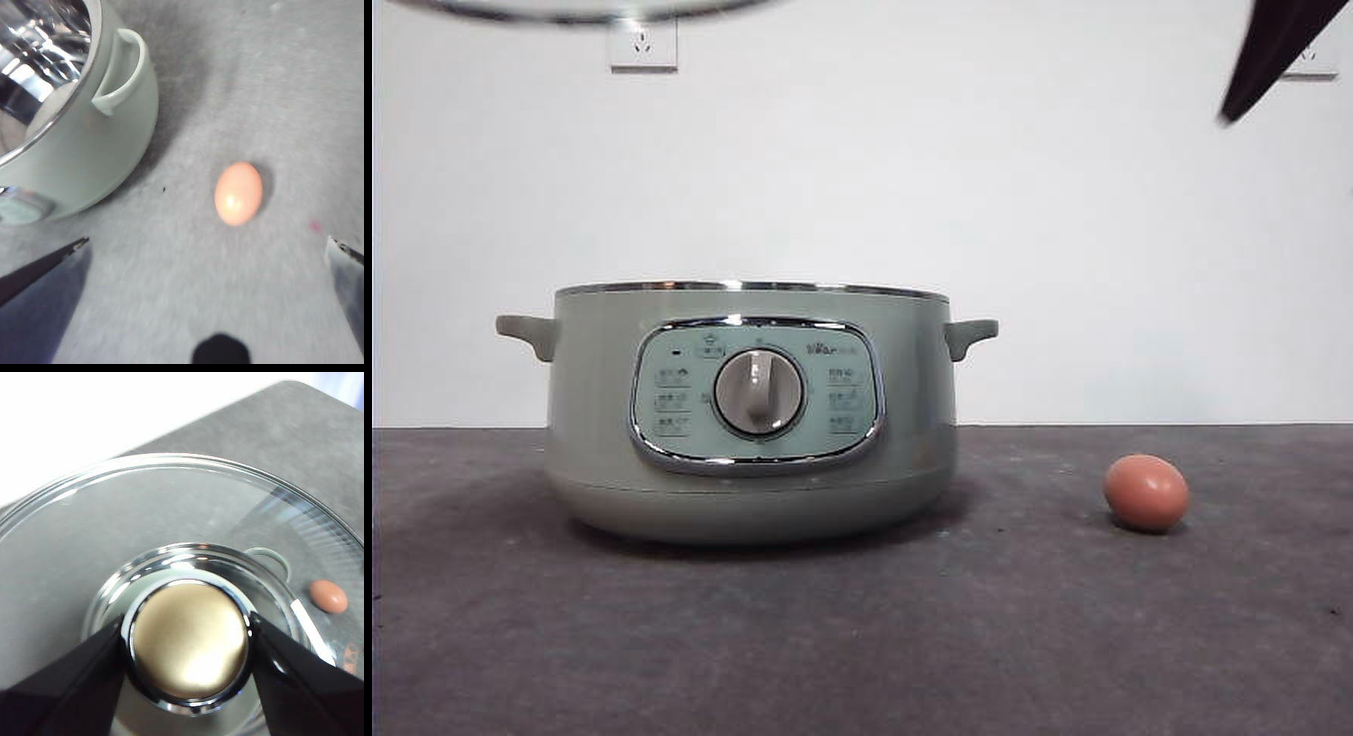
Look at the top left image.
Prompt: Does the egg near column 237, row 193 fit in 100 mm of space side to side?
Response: Yes

